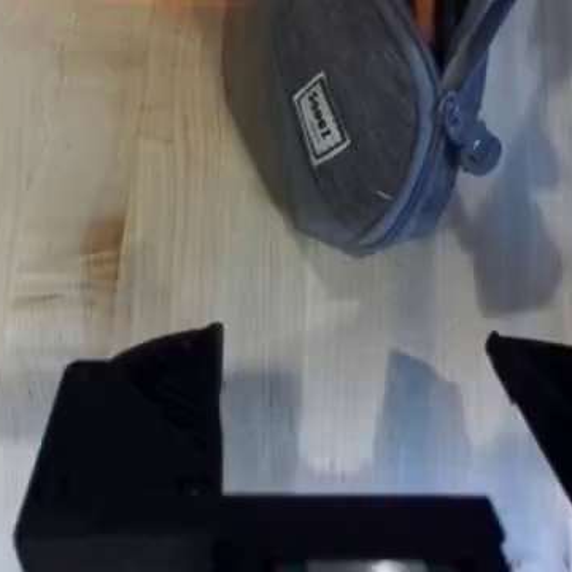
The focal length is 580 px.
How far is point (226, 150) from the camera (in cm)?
29.6
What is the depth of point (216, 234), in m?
0.29
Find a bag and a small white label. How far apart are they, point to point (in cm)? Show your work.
Bag: pixel (364, 129), depth ≈ 24.4 cm
Small white label: pixel (329, 142), depth ≈ 26.0 cm
Offset in the image plane ≈ 1.2 cm
Depth offset = 26.0 − 24.4 = 1.6 cm
Distance = √(offset in the image plane² + depth offset²) = √(1.2² + 1.6²) = 2.0 cm
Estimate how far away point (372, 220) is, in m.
0.25
